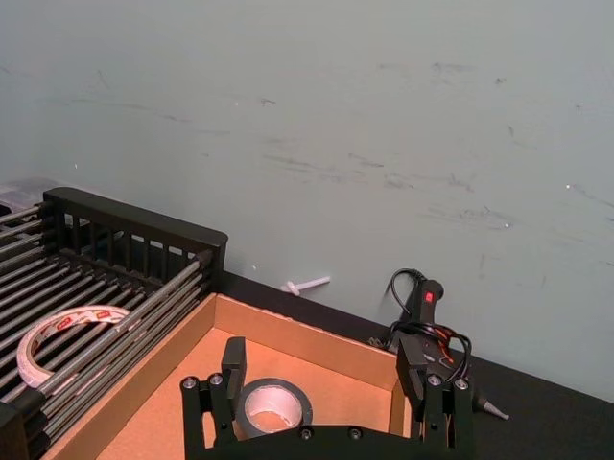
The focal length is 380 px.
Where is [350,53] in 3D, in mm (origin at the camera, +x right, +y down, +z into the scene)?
(41, -182, 375)

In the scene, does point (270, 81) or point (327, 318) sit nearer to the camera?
point (270, 81)

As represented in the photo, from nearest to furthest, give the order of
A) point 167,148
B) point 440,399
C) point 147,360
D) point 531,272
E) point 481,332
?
point 440,399
point 147,360
point 531,272
point 481,332
point 167,148

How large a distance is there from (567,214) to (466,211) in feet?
0.302

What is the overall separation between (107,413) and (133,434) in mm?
31

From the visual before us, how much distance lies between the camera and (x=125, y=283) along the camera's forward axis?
41.0cm

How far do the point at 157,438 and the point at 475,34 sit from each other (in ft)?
1.397

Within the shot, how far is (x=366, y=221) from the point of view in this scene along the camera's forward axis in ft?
1.399

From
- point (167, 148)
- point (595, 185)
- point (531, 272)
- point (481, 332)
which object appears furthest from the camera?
point (167, 148)

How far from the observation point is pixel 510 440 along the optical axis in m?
0.327

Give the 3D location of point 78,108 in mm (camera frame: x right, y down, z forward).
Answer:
(-308, -170, 499)

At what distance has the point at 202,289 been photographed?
14.66 inches

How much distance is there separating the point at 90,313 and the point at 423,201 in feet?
1.127

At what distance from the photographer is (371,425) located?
0.315 m

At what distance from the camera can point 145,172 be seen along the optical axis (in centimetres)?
49.7

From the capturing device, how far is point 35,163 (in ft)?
1.827

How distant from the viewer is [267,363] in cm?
35.8

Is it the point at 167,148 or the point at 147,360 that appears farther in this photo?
the point at 167,148

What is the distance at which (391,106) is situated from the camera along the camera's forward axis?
0.380 meters

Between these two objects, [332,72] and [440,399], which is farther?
[332,72]

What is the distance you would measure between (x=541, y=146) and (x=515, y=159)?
0.024 meters

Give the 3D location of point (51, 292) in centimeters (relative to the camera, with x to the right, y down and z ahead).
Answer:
(-25.9, 5.7, 37.6)

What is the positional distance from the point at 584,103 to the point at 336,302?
0.323m
